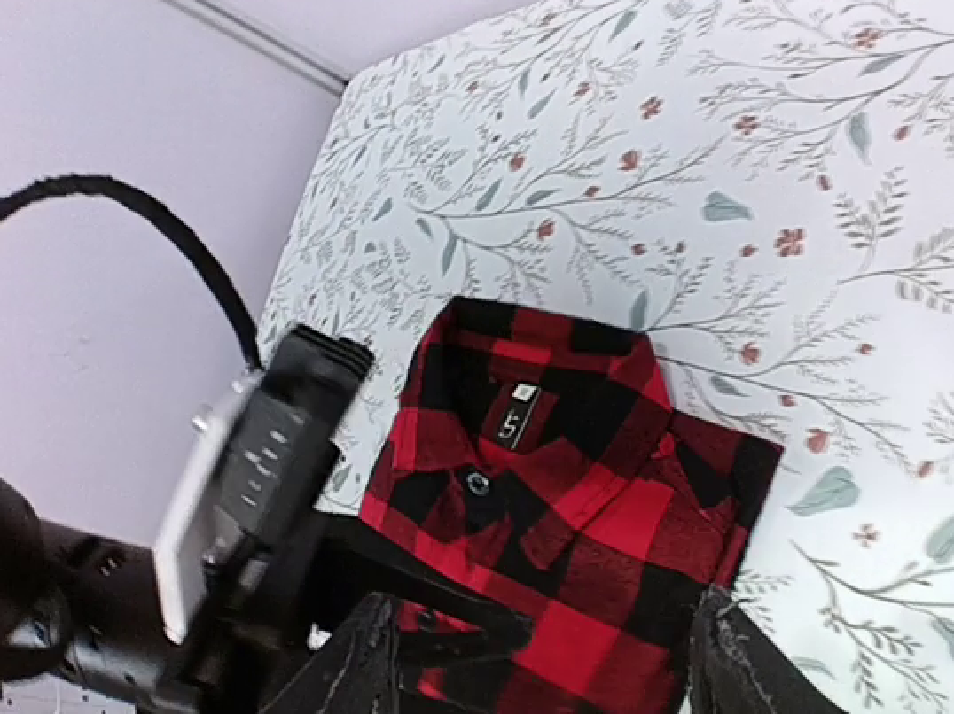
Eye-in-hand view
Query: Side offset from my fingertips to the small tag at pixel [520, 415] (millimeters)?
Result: left by 9
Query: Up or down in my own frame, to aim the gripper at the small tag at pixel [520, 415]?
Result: down
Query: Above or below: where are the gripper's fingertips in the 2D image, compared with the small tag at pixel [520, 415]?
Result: below
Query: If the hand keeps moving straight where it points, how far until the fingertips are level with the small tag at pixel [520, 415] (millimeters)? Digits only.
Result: 231
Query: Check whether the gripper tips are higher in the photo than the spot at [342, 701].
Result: yes
